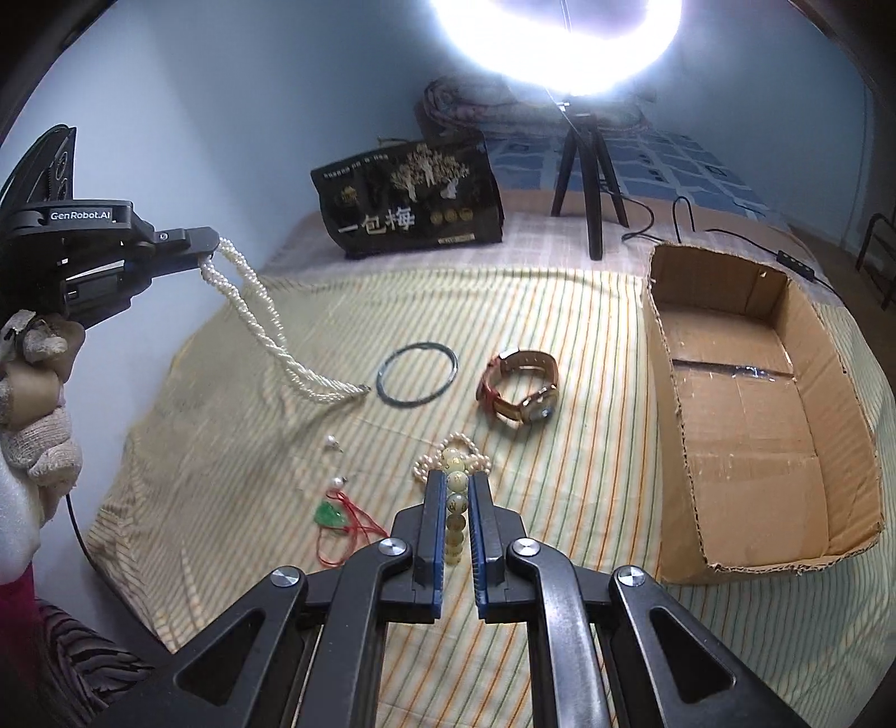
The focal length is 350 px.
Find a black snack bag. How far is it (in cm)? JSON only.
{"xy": [415, 195], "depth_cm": 38.5}
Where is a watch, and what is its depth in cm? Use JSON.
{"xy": [539, 405], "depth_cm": 22.9}
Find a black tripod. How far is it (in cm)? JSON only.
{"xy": [583, 138], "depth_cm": 29.4}
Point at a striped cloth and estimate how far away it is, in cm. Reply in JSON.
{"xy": [225, 474], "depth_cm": 26.7}
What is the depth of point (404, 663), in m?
0.155
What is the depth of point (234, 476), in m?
0.263
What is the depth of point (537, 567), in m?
0.070
